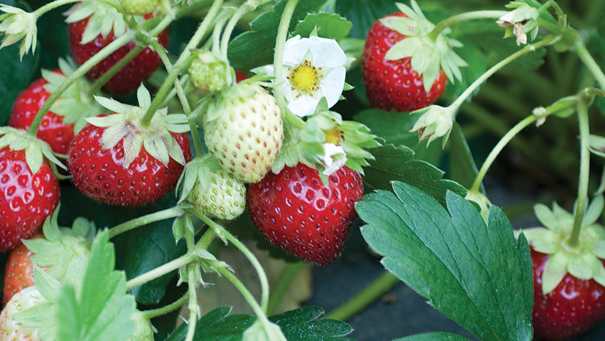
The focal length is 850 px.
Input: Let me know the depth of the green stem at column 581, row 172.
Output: ~20.5 cm.
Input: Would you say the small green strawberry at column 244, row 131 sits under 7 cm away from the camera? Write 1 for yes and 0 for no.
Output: 0
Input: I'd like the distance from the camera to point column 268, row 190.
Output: ~19.6 cm.
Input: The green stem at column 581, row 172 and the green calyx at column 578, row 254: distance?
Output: ~3.0 cm.
